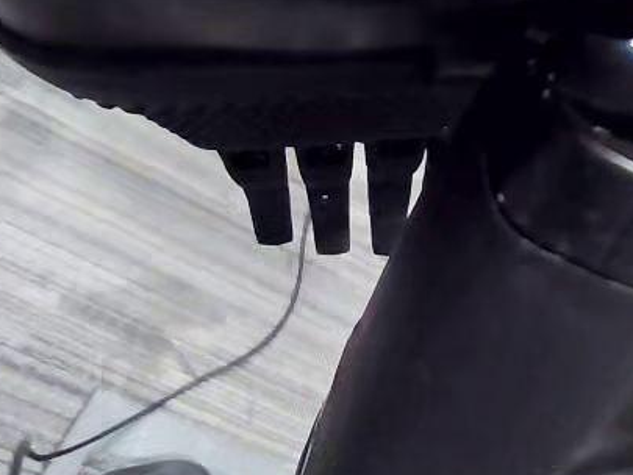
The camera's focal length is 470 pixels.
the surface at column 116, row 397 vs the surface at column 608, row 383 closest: the surface at column 608, row 383
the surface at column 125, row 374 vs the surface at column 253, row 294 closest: the surface at column 125, row 374
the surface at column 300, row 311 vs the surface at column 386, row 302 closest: the surface at column 386, row 302
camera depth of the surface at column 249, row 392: 64 centimeters
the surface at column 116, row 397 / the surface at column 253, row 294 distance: 22 centimeters
